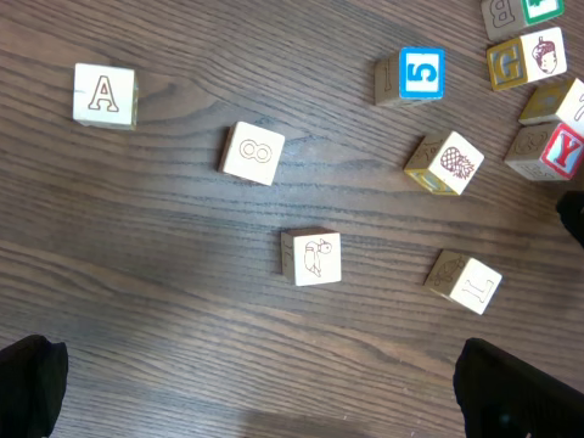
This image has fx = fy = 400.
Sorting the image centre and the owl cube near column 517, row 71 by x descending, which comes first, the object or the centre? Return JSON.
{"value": "the object"}
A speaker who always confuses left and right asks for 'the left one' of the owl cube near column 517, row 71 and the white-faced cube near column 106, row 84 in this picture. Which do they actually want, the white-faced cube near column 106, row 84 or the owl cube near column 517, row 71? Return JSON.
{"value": "the owl cube"}
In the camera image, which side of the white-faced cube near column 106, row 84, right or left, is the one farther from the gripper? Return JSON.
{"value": "left"}
